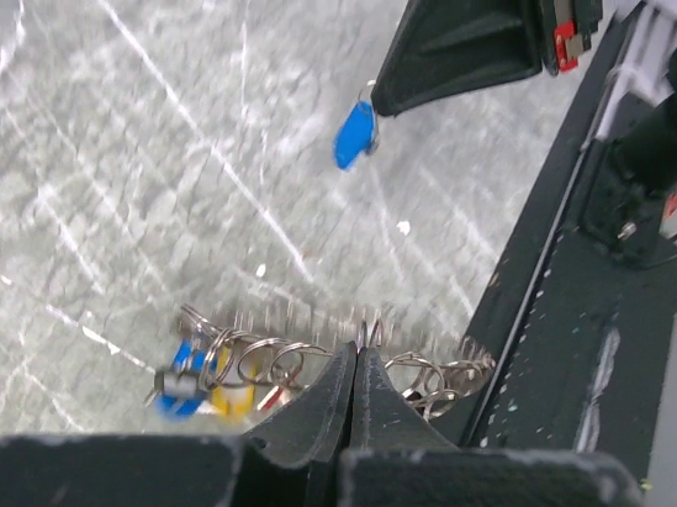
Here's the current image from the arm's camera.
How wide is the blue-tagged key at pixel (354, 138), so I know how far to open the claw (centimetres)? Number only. 1.9
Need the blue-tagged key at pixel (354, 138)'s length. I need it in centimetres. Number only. 3.3
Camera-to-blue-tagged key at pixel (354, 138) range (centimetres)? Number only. 25.1
